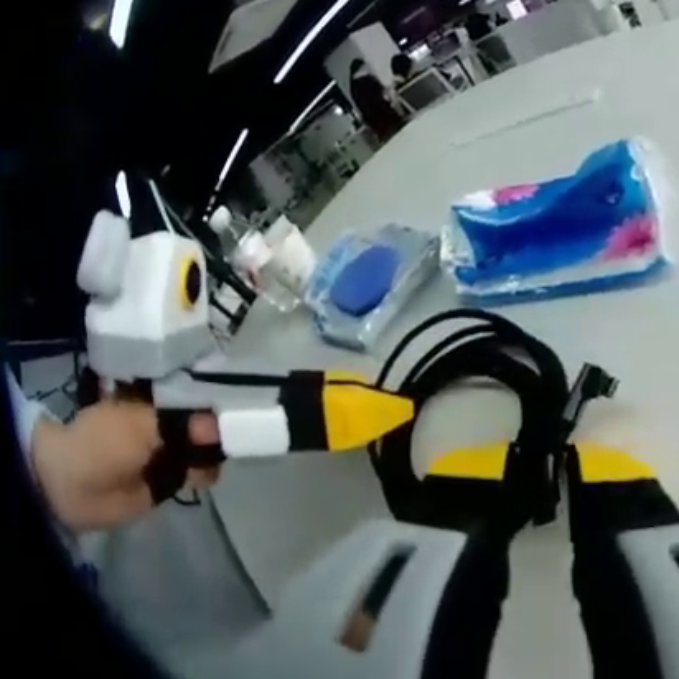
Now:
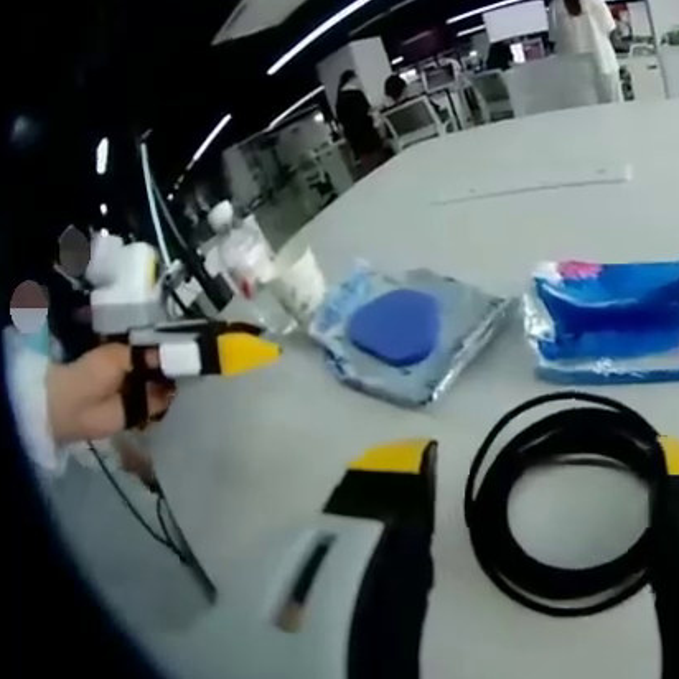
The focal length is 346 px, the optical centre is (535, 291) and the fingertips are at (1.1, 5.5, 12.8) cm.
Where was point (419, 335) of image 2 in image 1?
[376, 284]
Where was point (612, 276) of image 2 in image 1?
[543, 192]
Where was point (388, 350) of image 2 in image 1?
[353, 303]
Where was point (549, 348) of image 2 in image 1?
[469, 273]
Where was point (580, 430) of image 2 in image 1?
[471, 351]
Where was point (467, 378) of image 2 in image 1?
[406, 317]
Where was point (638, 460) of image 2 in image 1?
[522, 381]
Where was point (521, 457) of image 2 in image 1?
[422, 383]
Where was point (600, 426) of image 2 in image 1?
[488, 344]
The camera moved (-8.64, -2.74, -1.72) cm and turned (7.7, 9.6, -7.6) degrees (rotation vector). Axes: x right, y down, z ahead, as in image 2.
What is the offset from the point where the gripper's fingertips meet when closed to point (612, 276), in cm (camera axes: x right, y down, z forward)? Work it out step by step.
Match in image 1: (543, 192)
Lens distortion: small
With the camera's turn undone = (543, 192) rotated by (-7.7, -9.6, 7.6) degrees = (495, 238)
Disparity in x = 495 − 612 = -117 px
Pixels from centre = 495 − 535 = -40 px
Depth = (focal length × move right − pixels from centre × move ahead) / disparity = (346 × (-8.64) − (-40) × (-1.72)) / (-117) = (-2989.44 − 68.8) / (-117) = -3058.24 / (-117) = 26.1 cm
Right of the camera = (x − centre x) × depth / focal length = (612 − 535) × 26.1 / 346 = 5.8 cm
Down from the camera = (y − centre y) × depth / focal length = (276 − 291) × 26.1 / 346 = -1.1 cm
From the fingertips = (right, down, depth) − fingertips = (5.8, -1.1, 26.1) − (1.1, 5.5, 12.8) = (4.7, -6.6, 13.3) cm
Is that point where the fingertips would close? no
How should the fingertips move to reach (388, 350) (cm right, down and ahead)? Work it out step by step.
Match in image 1: (353, 303)
Lens distortion: too large to triangulate
Estimated depth ≈ 26.0 cm
Right of the camera ≈ -12.0 cm
Down from the camera ≈ 4.7 cm
From the fingertips = (right, down, depth) − fingertips = (-12.0, 4.7, 26.0) − (1.1, 5.5, 12.8) = (-13.1, -0.8, 13.2) cm
Is that point where the fingertips would close? no
